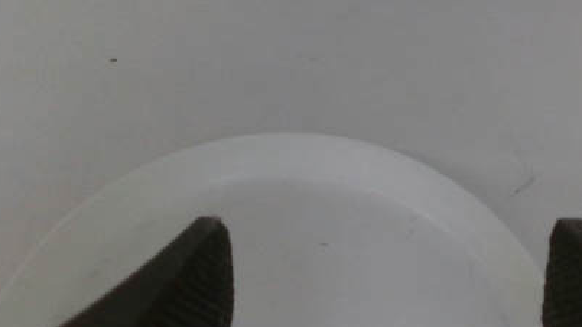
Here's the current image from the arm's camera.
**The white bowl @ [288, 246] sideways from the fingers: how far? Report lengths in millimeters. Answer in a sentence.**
The left/right gap between the gripper fingers and the white bowl @ [288, 246] measures 34 mm to the left.

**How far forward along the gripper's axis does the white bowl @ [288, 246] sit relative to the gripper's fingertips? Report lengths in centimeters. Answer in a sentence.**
Depth-wise, along the approach, the white bowl @ [288, 246] lies in front of the fingers by 11.1 cm.

